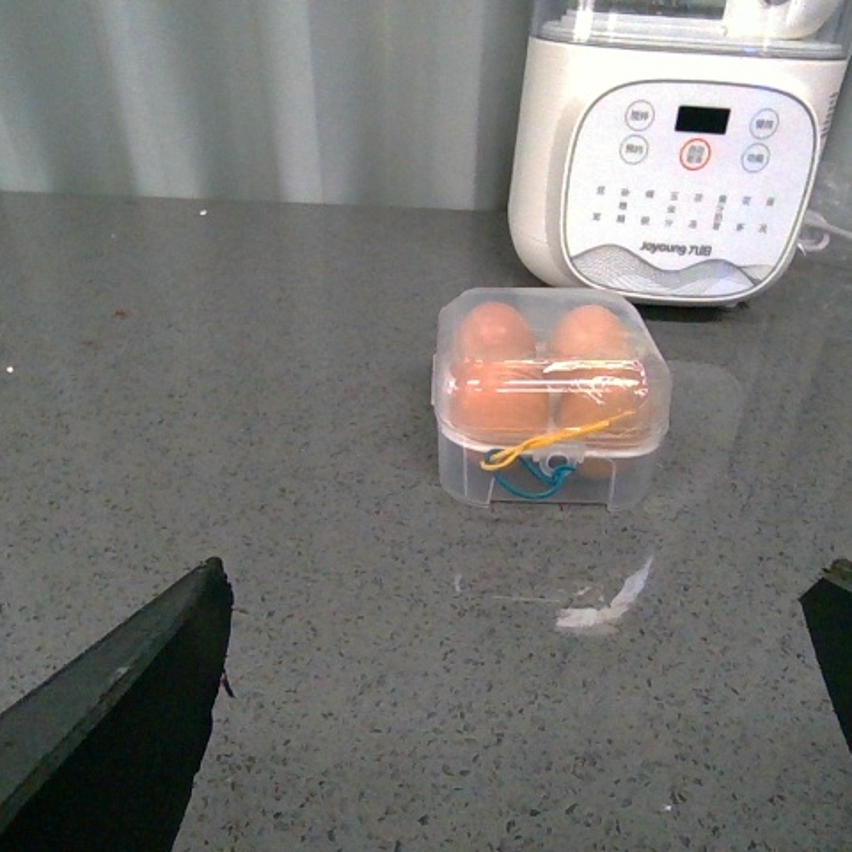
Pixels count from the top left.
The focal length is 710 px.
**What is the two-direction offset between the gripper axis and the cream-white appliance in mm? A rough figure will do.**
Right by 121 mm, then up by 24 mm.

**I need the approach-axis distance from the fingertips to the egg located at 494,332. Use mm. A rough figure will do.**
About 226 mm.

**whats the distance to the box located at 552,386 from the gripper fingers
Use mm. A rough figure will do.**
About 193 mm.

**From the tips of the fingers, how far forward along the approach axis is the cream-white appliance in mm? A rough figure will do.**
About 375 mm.

